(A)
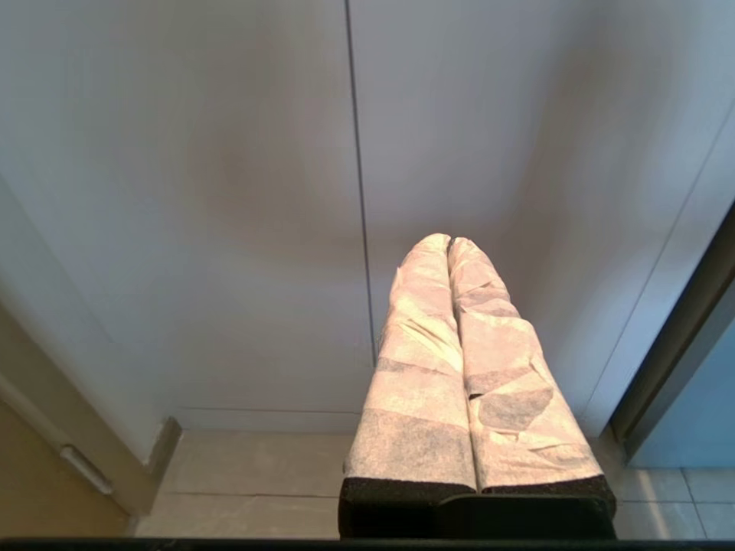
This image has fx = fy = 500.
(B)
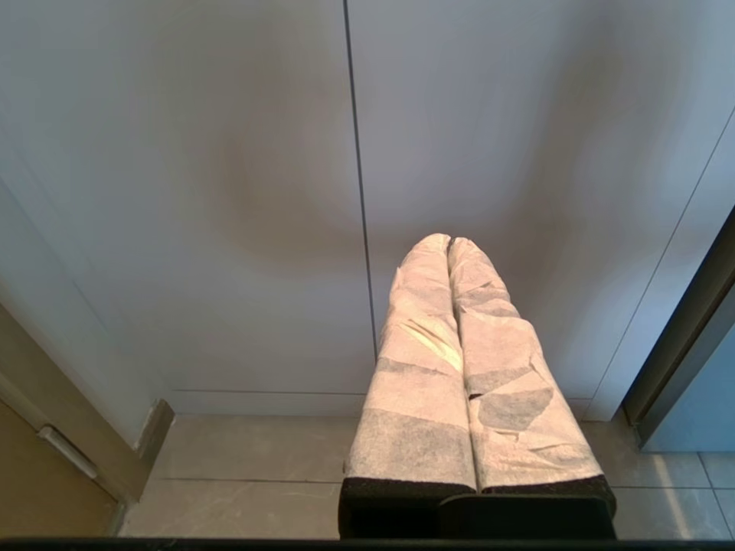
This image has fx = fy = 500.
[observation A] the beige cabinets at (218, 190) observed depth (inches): 28
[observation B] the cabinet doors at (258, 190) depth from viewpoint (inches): 28
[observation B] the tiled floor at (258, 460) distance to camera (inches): 44
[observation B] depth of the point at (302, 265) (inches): 32
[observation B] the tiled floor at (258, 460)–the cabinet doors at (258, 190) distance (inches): 26
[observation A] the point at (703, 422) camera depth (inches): 37
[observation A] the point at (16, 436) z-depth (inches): 30
